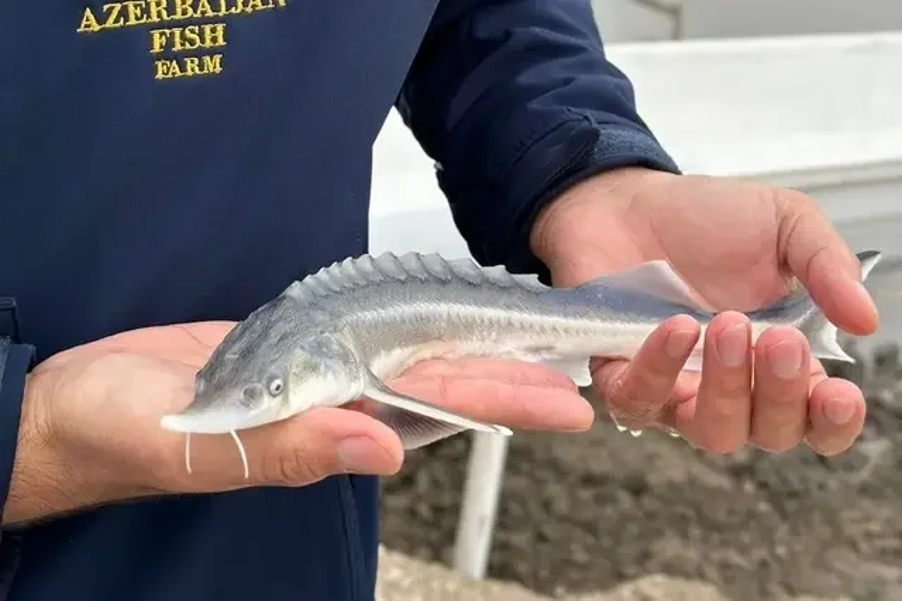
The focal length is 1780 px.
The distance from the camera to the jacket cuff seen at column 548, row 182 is 0.694 metres.
